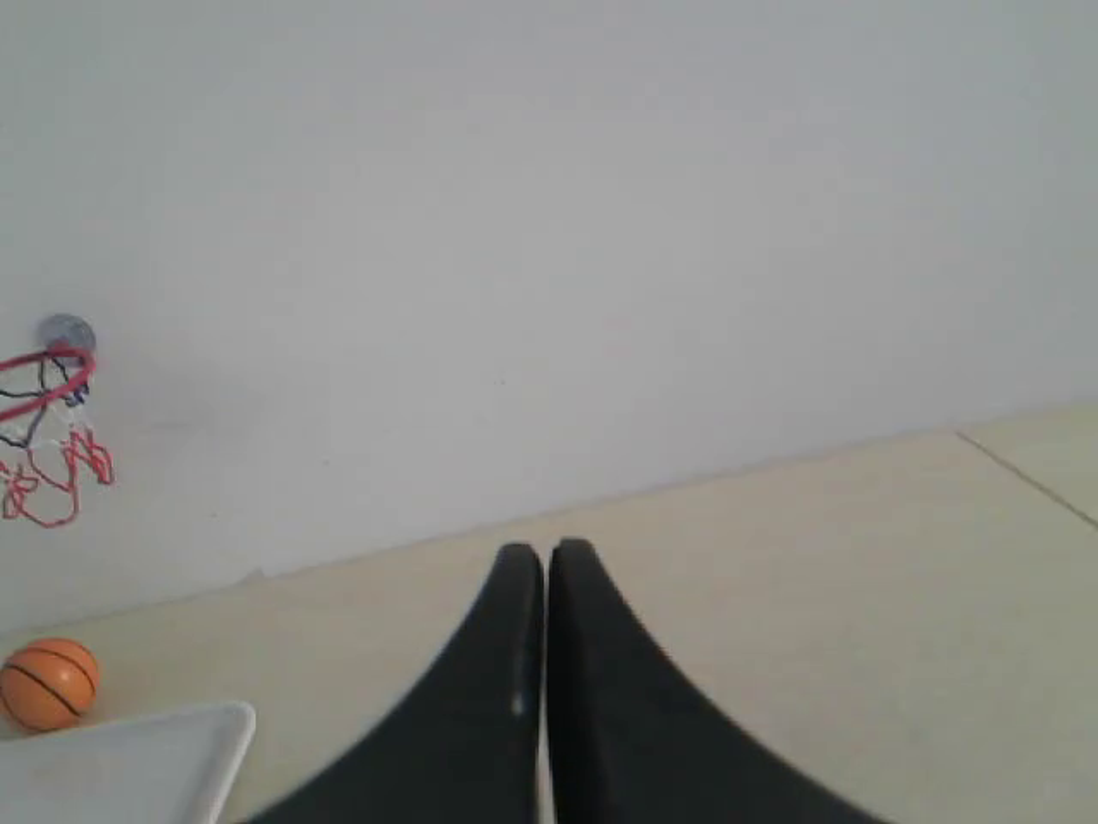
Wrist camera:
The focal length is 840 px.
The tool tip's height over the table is 25.5cm.
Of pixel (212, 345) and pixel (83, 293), pixel (212, 345) is lower.
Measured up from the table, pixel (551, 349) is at 14.1cm.
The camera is 32.1cm above the table.
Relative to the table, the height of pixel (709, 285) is 16.4cm.
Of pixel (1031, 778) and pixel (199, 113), pixel (1031, 778) is lower.
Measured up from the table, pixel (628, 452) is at 4.1cm.
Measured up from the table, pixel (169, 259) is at 26.8cm.
